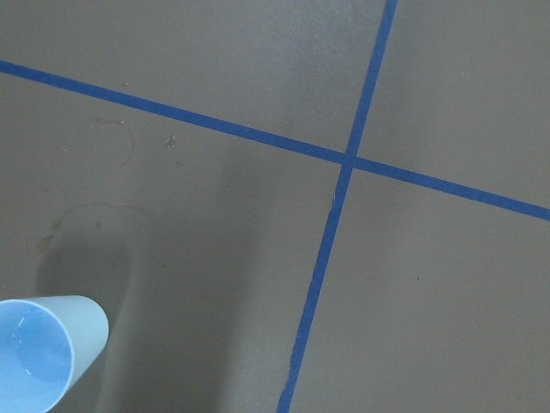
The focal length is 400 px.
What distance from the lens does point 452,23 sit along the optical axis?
1.153ft

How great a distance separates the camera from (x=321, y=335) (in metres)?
0.336

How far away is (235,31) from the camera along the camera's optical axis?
0.349m

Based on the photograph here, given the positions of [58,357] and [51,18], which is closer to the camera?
[58,357]

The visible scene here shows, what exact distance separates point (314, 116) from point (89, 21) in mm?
215

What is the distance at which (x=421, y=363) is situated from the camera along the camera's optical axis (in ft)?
1.100

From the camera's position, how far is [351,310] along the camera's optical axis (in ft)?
1.107

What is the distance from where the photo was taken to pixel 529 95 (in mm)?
348

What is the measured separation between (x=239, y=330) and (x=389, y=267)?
5.47 inches

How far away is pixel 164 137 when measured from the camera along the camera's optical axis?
13.53 inches

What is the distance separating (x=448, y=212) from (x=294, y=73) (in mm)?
180

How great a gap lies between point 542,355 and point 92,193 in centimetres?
41.0

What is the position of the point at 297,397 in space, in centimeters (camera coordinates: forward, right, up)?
(33.3, 1.9, -16.2)

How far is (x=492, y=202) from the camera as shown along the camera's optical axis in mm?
343

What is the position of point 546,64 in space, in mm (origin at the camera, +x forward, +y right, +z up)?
(350, 241, 124)

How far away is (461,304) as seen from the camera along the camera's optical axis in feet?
1.110

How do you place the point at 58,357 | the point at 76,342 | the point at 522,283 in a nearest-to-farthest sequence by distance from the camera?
the point at 76,342 < the point at 58,357 < the point at 522,283

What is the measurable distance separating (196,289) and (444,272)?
0.213m

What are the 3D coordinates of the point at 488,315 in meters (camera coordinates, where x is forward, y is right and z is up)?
(0.338, 0.182, -0.094)

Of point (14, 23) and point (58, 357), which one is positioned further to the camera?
point (14, 23)

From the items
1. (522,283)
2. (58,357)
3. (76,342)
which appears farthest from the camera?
(522,283)

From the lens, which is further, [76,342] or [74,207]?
[74,207]

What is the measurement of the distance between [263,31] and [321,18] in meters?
0.053
